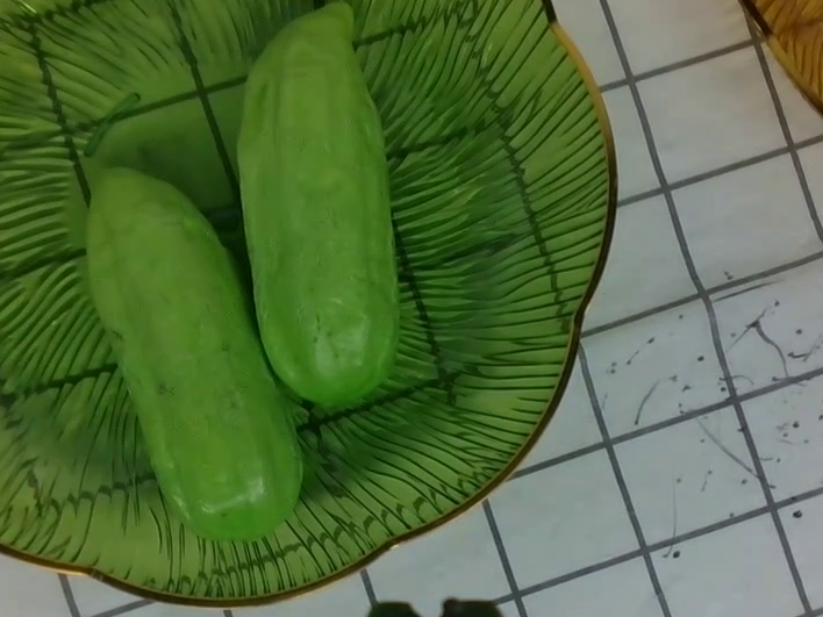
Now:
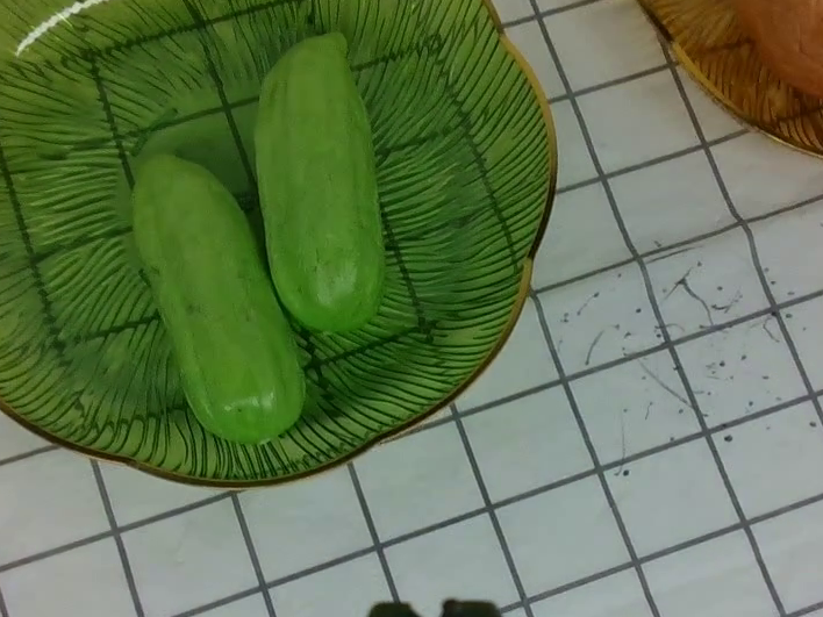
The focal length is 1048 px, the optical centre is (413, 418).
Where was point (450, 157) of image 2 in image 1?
[481, 163]
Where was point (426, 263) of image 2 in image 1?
[447, 298]
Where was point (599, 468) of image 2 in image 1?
[645, 549]
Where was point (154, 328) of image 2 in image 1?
[118, 378]
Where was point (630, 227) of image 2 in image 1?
[696, 253]
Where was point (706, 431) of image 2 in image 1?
[772, 506]
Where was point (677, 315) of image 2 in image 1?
[746, 364]
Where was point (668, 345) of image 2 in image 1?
[734, 401]
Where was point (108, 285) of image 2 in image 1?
[61, 323]
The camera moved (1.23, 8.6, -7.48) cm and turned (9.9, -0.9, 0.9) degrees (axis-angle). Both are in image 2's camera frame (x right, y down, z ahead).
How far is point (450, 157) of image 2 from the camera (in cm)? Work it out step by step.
In image 1: (481, 163)
Lens distortion: small
With the camera's turn undone = (481, 163) rotated by (-9.9, 0.9, -0.9) degrees = (493, 348)
Parallax in y = 348 − 157 = 191 px
Pixels from centre = 348 − 418 = -70 px
Depth = (focal length × move down − pixels from centre × move ahead) / parallax = (1048 × 8.6 − (-70) × (-7.48)) / 191 = (9012.8 − 523.6) / 191 = 8489.2 / 191 = 44.4 cm
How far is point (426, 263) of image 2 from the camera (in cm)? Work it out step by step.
In image 1: (447, 298)
Lens distortion: small
With the camera's turn undone = (447, 298) rotated by (-9.9, 0.9, -0.9) degrees = (463, 479)
Parallax in y = 479 − 263 = 216 px
Pixels from centre = 479 − 418 = 61 px
Depth = (focal length × move down − pixels from centre × move ahead) / parallax = (1048 × 8.6 − 61 × (-7.48)) / 216 = (9012.8 − (-456.28)) / 216 = 9469.08 / 216 = 43.8 cm
